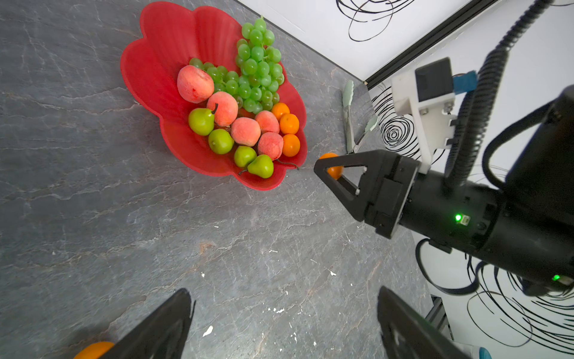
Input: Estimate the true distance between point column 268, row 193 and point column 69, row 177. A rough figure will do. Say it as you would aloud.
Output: Twenty-two centimetres.
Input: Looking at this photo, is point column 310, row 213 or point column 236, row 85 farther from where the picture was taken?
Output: Point column 310, row 213.
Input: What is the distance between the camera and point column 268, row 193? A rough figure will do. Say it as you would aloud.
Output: Thirty-two centimetres.
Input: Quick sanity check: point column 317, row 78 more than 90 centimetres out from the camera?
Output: No.
